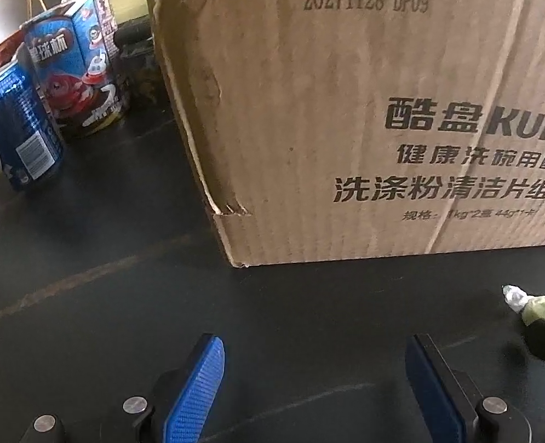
[request] What's the 3D distance the blue snack carton located at (72, 64) to the candy located at (540, 309) (millimetres)?
[reply] 388 millimeters.
[request] What's the 3D distance point (52, 327) to the box located at (401, 100) (millimetres)?
[reply] 205 millimeters.
[request] What's the 3D distance point (49, 373) to the table located at (45, 319) (millimetres)?
[reply] 36 millimeters.
[request] What's the 3D distance point (333, 165) to point (32, 164) (millimetres)?
[reply] 267 millimeters.
[request] What's the 3D distance point (223, 201) to point (329, 98) (millimetres)?
[reply] 58 millimeters.
